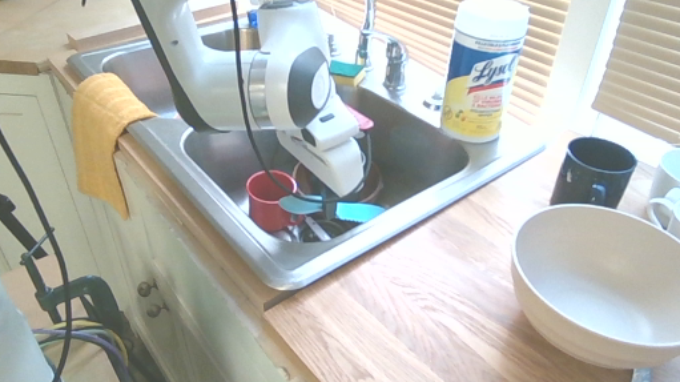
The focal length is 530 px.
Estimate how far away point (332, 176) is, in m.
0.716
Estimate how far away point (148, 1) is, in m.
0.497
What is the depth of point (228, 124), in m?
0.622
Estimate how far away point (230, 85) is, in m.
0.592
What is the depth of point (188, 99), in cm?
61.0
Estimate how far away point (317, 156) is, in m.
0.738
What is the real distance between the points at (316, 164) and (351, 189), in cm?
7.2
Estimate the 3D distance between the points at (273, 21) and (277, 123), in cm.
12.1
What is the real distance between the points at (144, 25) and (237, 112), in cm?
13.4
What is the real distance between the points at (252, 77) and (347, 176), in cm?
19.4
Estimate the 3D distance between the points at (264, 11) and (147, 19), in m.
0.153
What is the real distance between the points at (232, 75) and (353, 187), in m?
0.225
